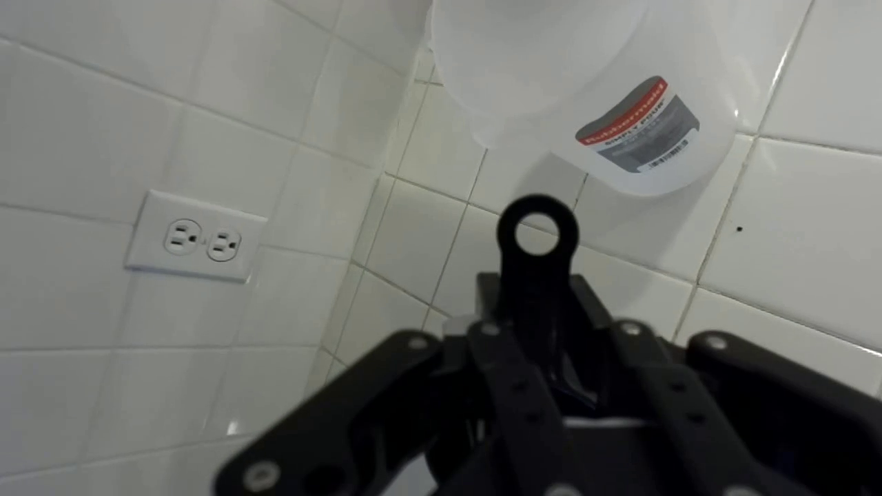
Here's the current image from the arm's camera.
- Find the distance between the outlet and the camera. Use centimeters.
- 46.4 centimetres
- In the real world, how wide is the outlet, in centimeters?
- 7.0 centimetres
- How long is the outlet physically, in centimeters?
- 11.1 centimetres
